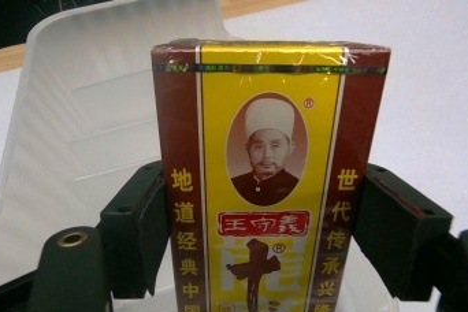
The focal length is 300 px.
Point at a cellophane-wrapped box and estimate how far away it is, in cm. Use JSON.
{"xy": [268, 104], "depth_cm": 7.4}
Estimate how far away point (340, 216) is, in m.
0.086
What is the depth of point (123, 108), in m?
0.219
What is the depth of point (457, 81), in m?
0.264
